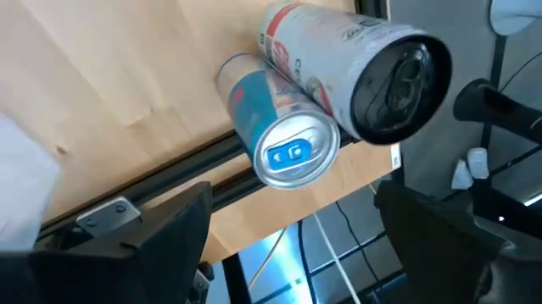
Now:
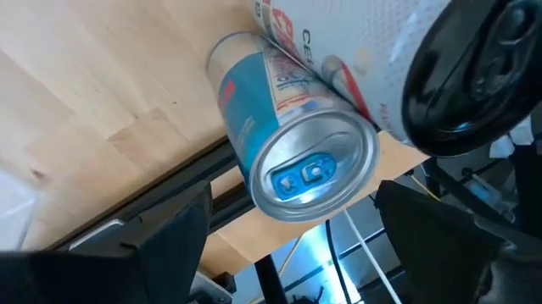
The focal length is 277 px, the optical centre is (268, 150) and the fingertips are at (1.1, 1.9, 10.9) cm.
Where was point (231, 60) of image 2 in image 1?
[240, 74]
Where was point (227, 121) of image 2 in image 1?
[233, 118]
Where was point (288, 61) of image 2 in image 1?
[282, 78]
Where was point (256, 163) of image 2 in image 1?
[259, 143]
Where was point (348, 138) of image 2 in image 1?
[320, 132]
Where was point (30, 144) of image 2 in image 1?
[61, 123]
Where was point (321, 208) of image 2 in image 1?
[300, 181]
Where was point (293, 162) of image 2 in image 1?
[282, 143]
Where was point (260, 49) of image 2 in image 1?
[262, 68]
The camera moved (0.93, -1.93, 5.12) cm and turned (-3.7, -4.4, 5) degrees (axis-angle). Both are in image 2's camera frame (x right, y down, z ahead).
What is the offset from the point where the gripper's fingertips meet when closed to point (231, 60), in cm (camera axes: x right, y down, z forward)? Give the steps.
In image 1: (240, 74)
Lens distortion: small
Without the rotation = (240, 74) rotated by (3.7, 4.4, -5) degrees = (254, 57)
Parallax in x = 254 − 231 = 23 px
Pixels from centre = 254 − 268 = -14 px
Depth = (focal length × move right − pixels from centre × move ahead) / parallax = (277 × 0.93 − (-14) × 5.12) / 23 = (257.61 − (-71.68)) / 23 = 329.29 / 23 = 14.3 cm
Right of the camera = (x − centre x) × depth / focal length = (231 − 268) × 14.3 / 277 = -1.9 cm
Down from the camera = (y − centre y) × depth / focal length = (60 − 150) × 14.3 / 277 = -4.6 cm
From the fingertips = (right, down, depth) − fingertips = (-1.9, -4.6, 14.3) − (1.1, 1.9, 10.9) = (-3.0, -6.5, 3.4) cm
Between the fingers? no
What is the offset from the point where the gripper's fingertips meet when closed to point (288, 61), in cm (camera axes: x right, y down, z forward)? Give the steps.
In image 1: (282, 78)
Lens distortion: small
Without the rotation = (282, 78) rotated by (3.7, 4.4, -5) degrees = (297, 56)
Parallax in x = 297 − 288 = 9 px, too small to triangulate
Depth by eye ≈ 13.1 cm
Right of the camera = (x − centre x) × depth / focal length = (288 − 268) × 13.1 / 277 = 0.9 cm
Down from the camera = (y − centre y) × depth / focal length = (61 − 150) × 13.1 / 277 = -4.2 cm
From the fingertips = (right, down, depth) − fingertips = (0.9, -4.2, 13.1) − (1.1, 1.9, 10.9) = (-0.2, -6.1, 2.2) cm
Between the fingers? no
